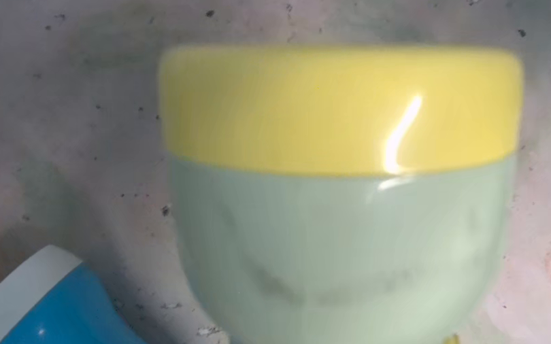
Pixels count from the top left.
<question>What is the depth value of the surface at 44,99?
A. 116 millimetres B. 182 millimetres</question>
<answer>B</answer>
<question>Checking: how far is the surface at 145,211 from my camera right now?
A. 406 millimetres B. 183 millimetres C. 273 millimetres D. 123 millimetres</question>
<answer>B</answer>
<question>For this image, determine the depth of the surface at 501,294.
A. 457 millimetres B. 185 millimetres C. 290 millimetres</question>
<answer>B</answer>
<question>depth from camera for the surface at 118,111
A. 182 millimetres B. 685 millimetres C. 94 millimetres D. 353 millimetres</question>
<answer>A</answer>
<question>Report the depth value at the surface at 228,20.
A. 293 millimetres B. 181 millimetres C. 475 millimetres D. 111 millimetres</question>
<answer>B</answer>
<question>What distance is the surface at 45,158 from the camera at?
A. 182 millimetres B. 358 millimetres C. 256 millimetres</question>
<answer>A</answer>
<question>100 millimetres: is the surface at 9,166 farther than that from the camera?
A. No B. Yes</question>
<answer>B</answer>
